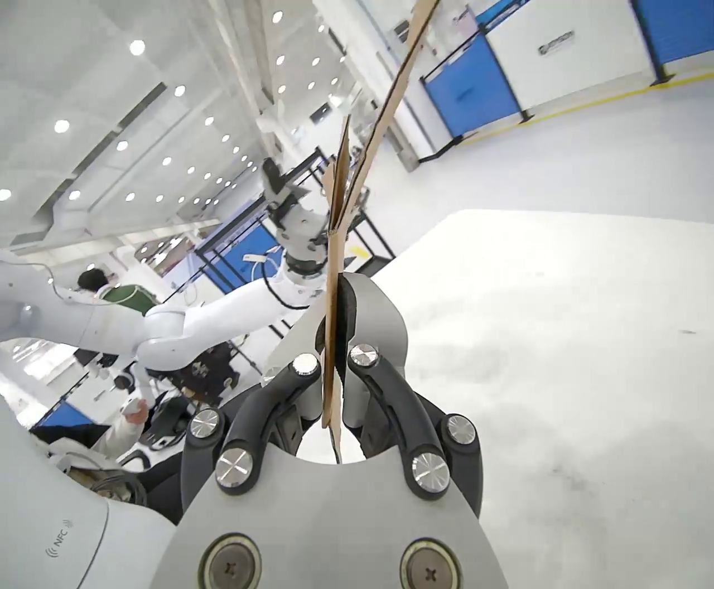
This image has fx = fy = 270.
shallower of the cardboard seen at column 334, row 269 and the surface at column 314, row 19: The cardboard seen at column 334, row 269.
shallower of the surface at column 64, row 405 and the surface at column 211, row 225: The surface at column 64, row 405.
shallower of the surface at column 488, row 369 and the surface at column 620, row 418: The surface at column 620, row 418.
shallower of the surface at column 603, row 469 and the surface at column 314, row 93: The surface at column 603, row 469.
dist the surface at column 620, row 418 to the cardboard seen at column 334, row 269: 0.9 feet.
